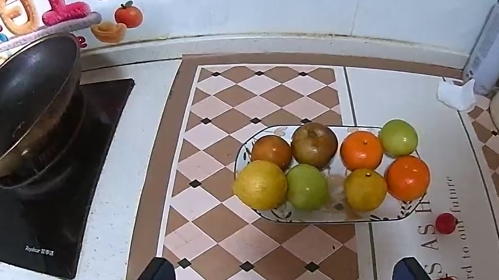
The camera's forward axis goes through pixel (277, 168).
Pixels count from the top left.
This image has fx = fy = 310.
Determine the vector, in centimetres, from the camera's origin to the brown apple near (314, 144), with components along x right, y down, z forward.
4.2, -4.1, 40.8
